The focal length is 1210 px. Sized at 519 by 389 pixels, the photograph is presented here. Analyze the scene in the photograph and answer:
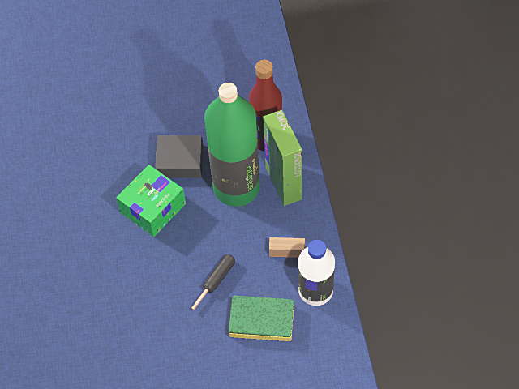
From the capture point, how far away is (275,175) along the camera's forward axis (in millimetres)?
2214

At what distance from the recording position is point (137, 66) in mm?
2410

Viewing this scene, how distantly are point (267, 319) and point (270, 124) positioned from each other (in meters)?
0.341

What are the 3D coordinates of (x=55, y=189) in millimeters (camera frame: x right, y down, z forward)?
(-383, -10, 2271)

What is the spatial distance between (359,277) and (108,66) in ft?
2.929

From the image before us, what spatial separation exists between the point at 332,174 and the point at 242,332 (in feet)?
3.528

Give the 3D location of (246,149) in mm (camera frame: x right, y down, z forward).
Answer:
(-23, -78, 2086)

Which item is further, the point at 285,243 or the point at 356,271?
the point at 356,271

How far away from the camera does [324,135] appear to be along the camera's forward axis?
10.366 feet

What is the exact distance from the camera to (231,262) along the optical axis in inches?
85.08

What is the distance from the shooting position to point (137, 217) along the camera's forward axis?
219.3 cm

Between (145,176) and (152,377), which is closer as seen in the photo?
(152,377)

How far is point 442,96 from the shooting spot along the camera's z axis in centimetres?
321.0

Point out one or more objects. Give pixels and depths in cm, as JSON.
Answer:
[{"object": "block", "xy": [285, 246], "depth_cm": 216.0}]

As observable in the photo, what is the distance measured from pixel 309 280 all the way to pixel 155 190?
1.134 feet

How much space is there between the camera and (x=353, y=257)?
9.769 feet

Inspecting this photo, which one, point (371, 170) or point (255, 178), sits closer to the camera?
point (255, 178)

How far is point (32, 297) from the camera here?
7.082 feet
